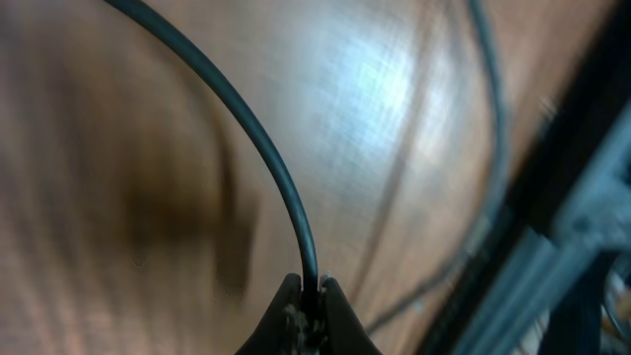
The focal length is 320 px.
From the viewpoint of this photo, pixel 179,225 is 10.1 centimeters away.
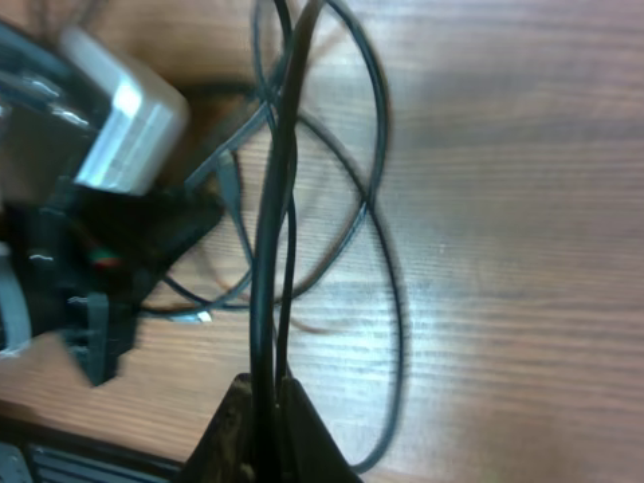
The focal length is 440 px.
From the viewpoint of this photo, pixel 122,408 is 35.4 centimeters away.
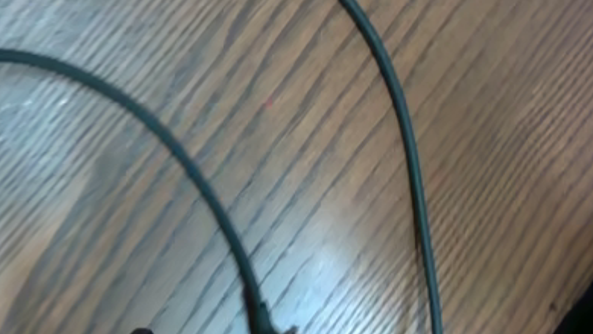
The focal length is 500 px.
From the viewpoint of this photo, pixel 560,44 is 23.1 centimeters away.
